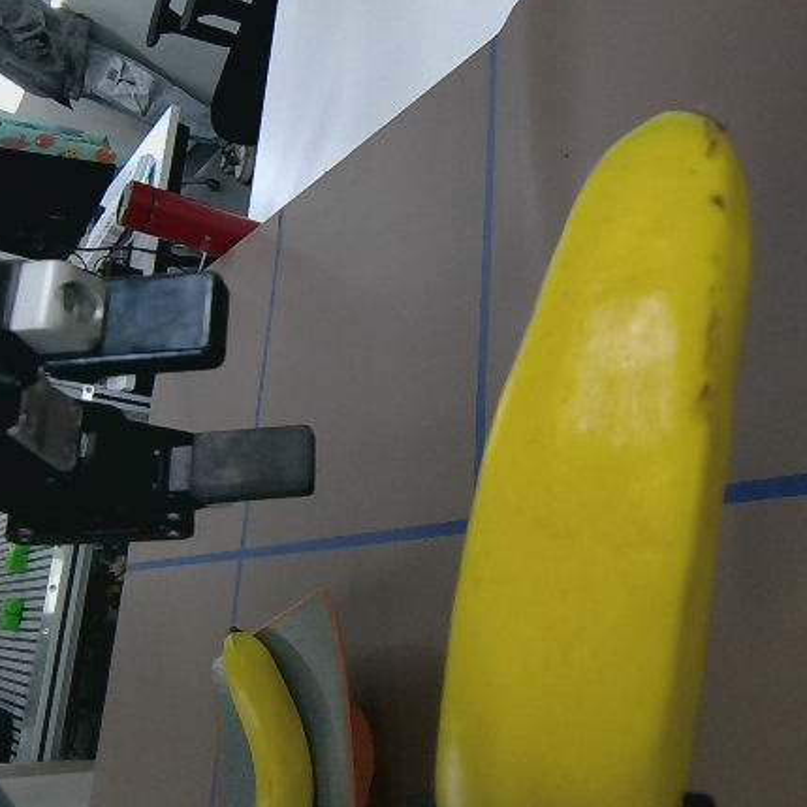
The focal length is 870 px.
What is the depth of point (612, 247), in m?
0.13
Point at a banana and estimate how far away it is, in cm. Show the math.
Position in the image: (587, 567)
Edges: (486, 457), (724, 486)
Size in the image = √((724 - 486)² + (486 - 457)²) = 240 px
Physical size ≈ 3.6 cm
Distance = focal length × physical size / size in the image = 870 × 3.6 / 240 = 13.1 cm
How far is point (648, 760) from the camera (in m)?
0.12
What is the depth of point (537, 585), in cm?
12.2
